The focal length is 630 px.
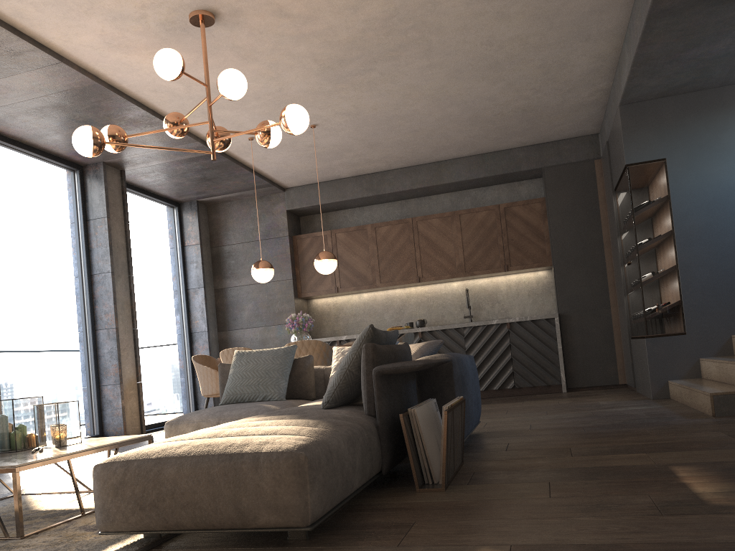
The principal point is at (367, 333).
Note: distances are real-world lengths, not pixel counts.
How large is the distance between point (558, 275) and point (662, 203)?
1.96 meters

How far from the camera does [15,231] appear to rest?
596 cm

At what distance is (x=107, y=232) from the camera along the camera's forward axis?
22.3 feet

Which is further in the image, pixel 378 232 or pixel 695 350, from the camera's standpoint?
pixel 378 232

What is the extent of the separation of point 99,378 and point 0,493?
2998 millimetres

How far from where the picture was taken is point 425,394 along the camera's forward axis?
373 cm

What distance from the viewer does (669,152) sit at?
5.81 metres

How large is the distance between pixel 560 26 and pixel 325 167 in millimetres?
3626

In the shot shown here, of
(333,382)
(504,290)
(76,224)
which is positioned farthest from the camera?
(504,290)

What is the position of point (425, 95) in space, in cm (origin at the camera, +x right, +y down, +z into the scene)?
(55, -226, 602)

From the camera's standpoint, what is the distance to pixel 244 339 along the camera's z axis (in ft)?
28.9

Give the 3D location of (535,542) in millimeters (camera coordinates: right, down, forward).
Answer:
(519, 643, 1954)

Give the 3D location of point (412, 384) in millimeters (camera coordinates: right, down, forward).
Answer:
(251, 287, 3548)

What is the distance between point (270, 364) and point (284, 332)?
4023 mm

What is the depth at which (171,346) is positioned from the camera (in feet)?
27.1

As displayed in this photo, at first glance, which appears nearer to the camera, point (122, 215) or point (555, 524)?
point (555, 524)

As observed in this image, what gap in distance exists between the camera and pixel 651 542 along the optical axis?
1.84 m

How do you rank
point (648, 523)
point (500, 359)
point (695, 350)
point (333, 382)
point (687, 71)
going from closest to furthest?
point (648, 523), point (333, 382), point (687, 71), point (695, 350), point (500, 359)

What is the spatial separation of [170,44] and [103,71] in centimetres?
70

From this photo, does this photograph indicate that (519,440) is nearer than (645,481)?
No

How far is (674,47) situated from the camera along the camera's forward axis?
15.8 ft

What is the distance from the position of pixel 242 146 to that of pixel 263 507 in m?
5.56

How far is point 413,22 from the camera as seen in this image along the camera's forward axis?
4679 mm
